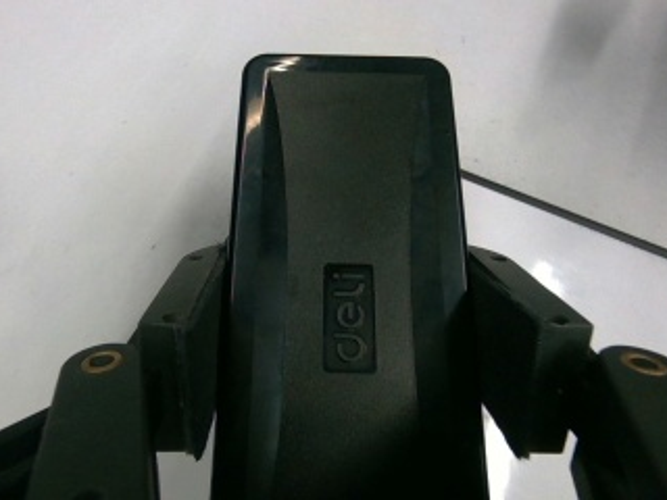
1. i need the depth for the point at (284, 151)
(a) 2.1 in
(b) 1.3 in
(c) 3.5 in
c
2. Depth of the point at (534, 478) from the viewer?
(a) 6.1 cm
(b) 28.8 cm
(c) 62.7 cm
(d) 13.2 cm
d
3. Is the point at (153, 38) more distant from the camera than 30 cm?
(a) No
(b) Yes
a
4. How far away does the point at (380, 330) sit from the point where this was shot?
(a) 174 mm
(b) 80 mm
b
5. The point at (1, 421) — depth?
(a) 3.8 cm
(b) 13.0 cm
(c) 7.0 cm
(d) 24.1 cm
b
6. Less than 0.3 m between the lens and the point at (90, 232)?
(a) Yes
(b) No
a
